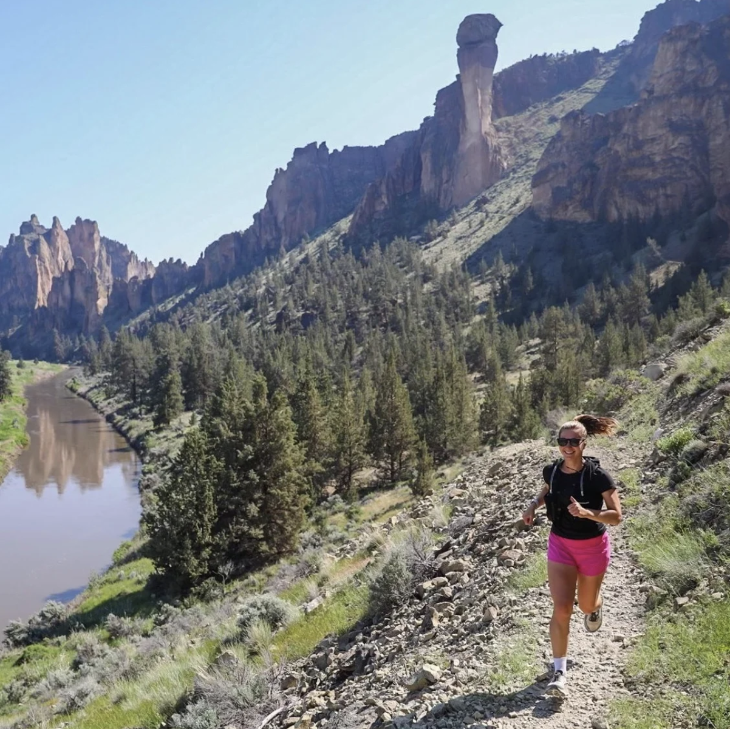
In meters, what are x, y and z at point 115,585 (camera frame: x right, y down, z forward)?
(-11.24, 9.93, 25.05)

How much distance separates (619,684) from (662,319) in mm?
63345

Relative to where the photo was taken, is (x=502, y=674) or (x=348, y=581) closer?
(x=502, y=674)

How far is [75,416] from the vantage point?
79.3 meters

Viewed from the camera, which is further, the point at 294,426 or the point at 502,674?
the point at 294,426

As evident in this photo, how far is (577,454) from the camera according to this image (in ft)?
16.2

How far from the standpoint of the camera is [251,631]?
905cm

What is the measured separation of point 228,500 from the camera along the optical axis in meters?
24.1

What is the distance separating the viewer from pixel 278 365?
60219 millimetres

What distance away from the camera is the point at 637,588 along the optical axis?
609 centimetres

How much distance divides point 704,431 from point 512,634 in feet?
17.0

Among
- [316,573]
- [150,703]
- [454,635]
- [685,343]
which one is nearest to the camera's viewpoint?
[454,635]

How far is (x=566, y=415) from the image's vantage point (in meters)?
24.3

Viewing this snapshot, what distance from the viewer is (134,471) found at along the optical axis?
51.6m

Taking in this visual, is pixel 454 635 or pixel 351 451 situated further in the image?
pixel 351 451

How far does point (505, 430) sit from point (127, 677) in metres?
33.4

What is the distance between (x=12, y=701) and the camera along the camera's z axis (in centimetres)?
1501

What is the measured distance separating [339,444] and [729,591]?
104 ft

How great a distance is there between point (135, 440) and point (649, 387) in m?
58.8

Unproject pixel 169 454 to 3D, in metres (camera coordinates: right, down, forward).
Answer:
(-17.66, 8.10, 50.38)

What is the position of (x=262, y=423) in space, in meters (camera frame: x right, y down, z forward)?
(-4.69, 2.71, 25.50)

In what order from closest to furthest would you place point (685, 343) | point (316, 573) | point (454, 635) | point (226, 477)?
point (454, 635), point (316, 573), point (685, 343), point (226, 477)

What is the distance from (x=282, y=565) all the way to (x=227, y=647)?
410 inches
